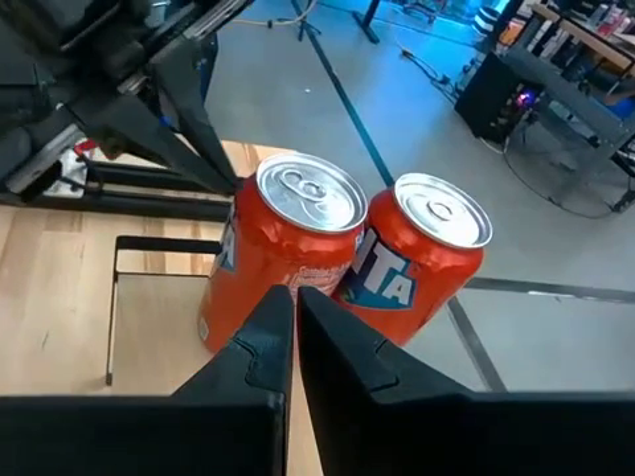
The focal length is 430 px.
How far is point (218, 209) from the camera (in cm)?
55.1
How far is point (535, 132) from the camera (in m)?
3.268
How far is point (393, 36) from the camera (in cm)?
437.4
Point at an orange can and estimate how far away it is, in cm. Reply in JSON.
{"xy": [293, 232], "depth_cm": 18.3}
